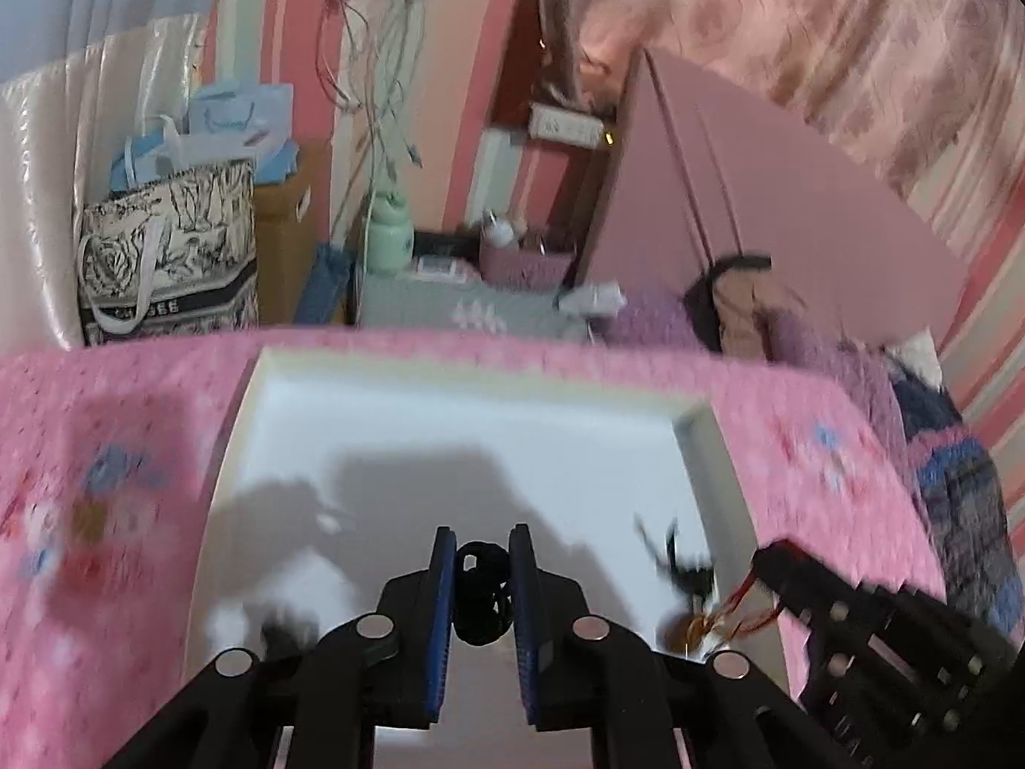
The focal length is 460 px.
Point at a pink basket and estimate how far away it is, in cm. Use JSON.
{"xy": [511, 268], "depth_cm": 88.7}
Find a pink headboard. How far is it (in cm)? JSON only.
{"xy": [713, 174], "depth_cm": 74.3}
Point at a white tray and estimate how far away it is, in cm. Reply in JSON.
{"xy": [351, 455], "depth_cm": 27.2}
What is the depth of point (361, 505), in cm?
25.5
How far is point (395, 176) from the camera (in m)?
0.80
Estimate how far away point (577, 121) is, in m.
0.72
